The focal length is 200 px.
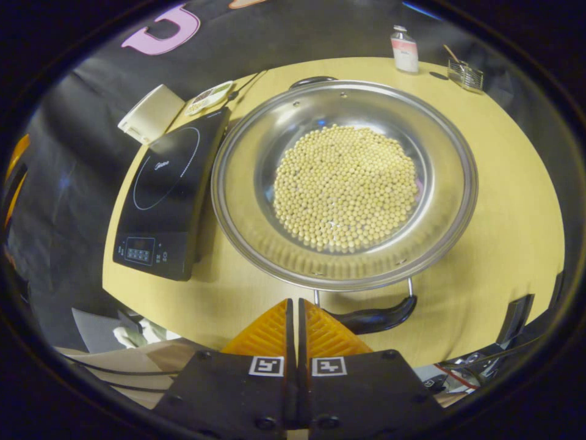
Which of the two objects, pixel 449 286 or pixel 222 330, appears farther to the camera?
pixel 222 330

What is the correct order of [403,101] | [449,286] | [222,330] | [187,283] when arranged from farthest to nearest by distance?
[187,283] → [222,330] → [403,101] → [449,286]

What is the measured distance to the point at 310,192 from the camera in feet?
0.764

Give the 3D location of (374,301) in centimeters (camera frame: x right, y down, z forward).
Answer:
(8.7, 9.8, 17.8)

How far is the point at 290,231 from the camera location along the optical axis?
0.221 m

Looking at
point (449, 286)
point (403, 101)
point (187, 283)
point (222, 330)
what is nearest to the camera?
point (449, 286)

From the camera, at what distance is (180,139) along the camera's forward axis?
299mm

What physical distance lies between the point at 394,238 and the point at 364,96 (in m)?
0.211

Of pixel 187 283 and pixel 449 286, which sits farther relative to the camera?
pixel 187 283

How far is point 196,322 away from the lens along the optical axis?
0.223 metres

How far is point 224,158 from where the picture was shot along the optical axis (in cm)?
20.7

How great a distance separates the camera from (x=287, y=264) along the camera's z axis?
0.547 ft

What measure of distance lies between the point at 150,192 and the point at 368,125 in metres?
0.364

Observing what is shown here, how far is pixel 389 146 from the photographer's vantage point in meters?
0.220

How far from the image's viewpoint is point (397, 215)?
0.638 feet

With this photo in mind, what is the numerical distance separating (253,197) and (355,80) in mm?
225

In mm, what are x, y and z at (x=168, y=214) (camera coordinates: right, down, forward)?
(-174, -9, 233)

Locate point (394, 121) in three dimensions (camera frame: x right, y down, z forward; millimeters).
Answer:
(135, -151, 207)

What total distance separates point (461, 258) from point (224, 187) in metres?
0.281

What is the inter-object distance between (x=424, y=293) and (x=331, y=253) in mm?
118

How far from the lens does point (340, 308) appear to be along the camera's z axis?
0.607 ft

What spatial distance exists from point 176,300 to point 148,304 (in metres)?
0.096
